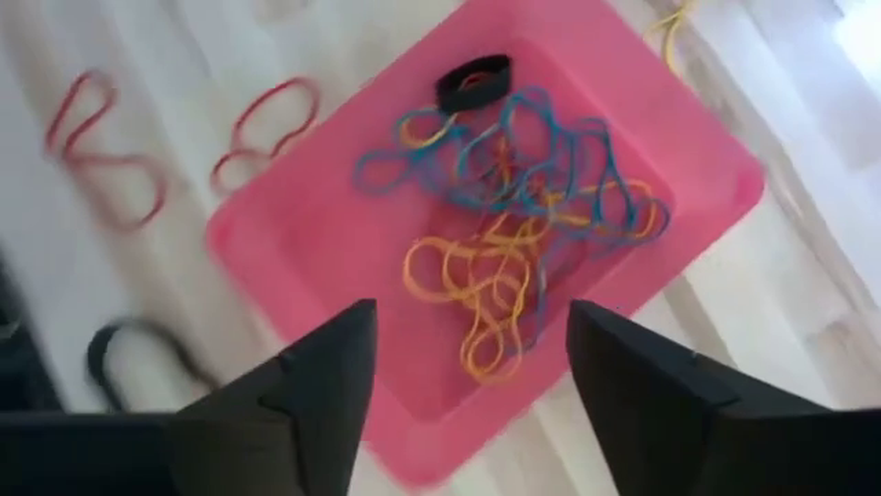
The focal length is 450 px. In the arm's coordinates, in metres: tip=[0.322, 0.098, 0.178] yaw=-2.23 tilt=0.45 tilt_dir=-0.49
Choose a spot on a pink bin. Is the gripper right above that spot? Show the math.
Pink bin: pixel (310, 240)
Where the gripper would land: (477, 299)
Error right in the picture ≈ -0.113 m
Error up in the picture ≈ 0.039 m
Picture right, in the arm's axes = (cos(yaw), sin(yaw)) = (cos(-2.23), sin(-2.23)) = (-0.612, -0.790)
Picture up, in the arm's axes = (-sin(yaw), cos(yaw)) = (0.790, -0.612)
Move = error right × picture right + error up × picture up = -0.113 × (-0.612, -0.790) + 0.039 × (0.790, -0.612) = (0.100, 0.065) m
New position = tip + move = (0.322, 0.098) + (0.100, 0.065) = (0.422, 0.163) m
Distance to move = √(0.100² + 0.065²) = 0.119 m
Lined up (within 0.02 m)? 0.119 ≥ 0.02, so no
